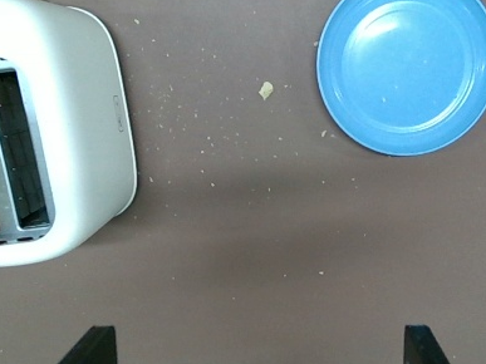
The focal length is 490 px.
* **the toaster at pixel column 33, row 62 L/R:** Left
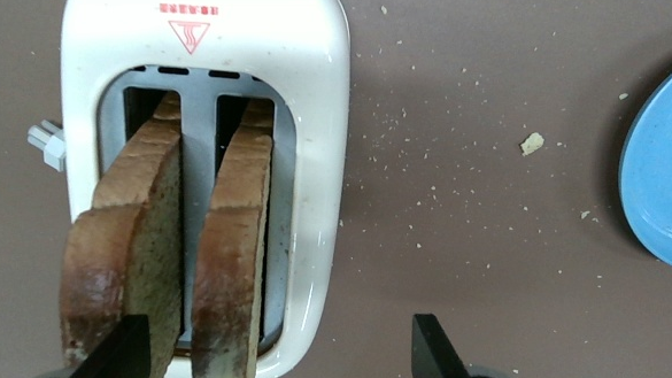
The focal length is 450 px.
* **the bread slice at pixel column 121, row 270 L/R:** Left
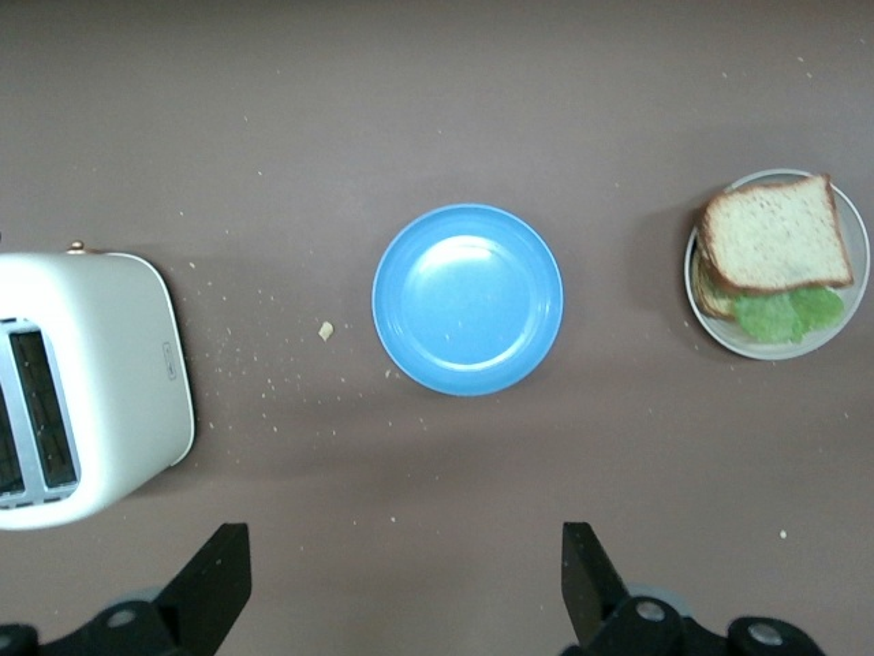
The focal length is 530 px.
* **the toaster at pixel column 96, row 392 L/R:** Left
